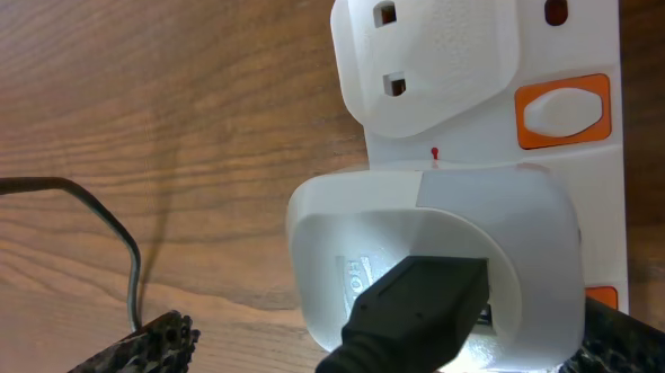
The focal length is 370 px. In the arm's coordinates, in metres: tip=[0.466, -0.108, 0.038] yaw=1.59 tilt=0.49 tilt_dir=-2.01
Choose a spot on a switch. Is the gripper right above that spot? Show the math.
Switch: at (565, 110)
Where the gripper would land: (356, 332)
Gap right in the image ≈ 0.043 m
Gap up in the image ≈ 0.056 m
Image right, in the arm's axes = (cos(yaw), sin(yaw)) = (cos(1.59), sin(1.59)) = (-0.019, 1.000)
Image up, in the arm's axes = (-sin(yaw), cos(yaw)) = (-1.000, -0.019)
Move = gap right * image right + gap up * image up = 0.043 * (-0.019, 1.000) + 0.056 * (-1.000, -0.019) = (-0.057, 0.042) m
Target = tip + move = (0.466, -0.108) + (-0.057, 0.042) = (0.409, -0.066) m
Distance to move = sqrt((-0.057)^2 + 0.042^2) = 0.071 m
Lined up (within 0.02 m)? 0.071 >= 0.02, so no
